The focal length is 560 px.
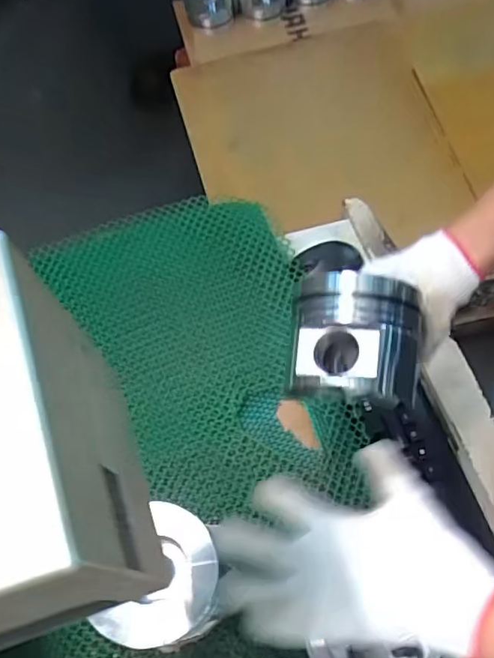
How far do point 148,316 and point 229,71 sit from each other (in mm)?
851

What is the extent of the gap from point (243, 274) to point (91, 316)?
18.6cm

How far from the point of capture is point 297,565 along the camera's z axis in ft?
1.167

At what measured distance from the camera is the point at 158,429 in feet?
2.008

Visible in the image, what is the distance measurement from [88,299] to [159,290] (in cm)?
8.4

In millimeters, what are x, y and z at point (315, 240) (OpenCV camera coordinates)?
(101, -103, 789)

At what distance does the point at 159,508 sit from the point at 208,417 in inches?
6.90

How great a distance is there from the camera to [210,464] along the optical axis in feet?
1.887

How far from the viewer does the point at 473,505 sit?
2.029ft

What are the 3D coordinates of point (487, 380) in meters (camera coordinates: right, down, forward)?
(0.685, 0.163, 1.508)

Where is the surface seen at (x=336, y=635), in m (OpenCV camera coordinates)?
(0.060, 0.204, 0.331)

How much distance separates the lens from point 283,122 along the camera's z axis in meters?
1.425

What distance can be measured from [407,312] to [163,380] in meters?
0.304

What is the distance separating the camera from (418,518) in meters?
0.345

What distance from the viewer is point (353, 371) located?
1.416 ft

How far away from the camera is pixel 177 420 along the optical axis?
616mm

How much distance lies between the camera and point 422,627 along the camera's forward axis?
0.315 metres
